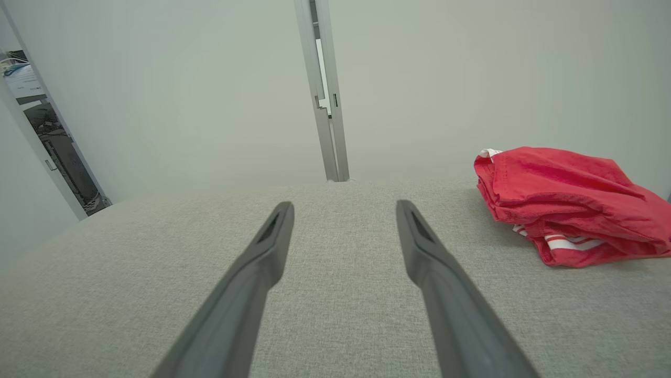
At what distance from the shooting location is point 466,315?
61 mm

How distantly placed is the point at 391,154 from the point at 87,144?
3.810 ft

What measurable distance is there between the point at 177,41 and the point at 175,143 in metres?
0.33

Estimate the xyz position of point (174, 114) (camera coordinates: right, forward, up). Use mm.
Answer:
(-532, 851, 246)

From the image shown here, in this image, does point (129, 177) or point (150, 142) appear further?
point (129, 177)

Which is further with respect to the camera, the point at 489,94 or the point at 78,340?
the point at 489,94

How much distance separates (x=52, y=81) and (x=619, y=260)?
5.009 ft

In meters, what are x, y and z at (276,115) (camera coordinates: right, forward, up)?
(-0.177, 0.790, 0.220)

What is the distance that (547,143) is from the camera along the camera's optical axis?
0.68m

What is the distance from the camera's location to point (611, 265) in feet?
0.80

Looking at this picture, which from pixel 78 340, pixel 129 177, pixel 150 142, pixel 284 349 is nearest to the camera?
pixel 284 349

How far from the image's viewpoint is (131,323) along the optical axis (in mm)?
269

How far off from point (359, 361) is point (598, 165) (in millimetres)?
343

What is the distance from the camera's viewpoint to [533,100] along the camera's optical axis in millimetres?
641

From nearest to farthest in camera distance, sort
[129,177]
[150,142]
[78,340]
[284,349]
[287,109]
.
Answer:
[284,349], [78,340], [287,109], [150,142], [129,177]

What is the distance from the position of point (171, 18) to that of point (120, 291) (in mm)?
753

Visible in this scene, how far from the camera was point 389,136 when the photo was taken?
29.63 inches

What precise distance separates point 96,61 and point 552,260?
124.9 cm

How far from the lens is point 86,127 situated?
3.095 feet

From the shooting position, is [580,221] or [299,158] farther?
[299,158]

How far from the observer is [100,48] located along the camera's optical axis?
0.79 metres

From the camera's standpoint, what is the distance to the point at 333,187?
493mm

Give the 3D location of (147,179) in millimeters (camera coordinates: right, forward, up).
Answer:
(-737, 1004, 35)
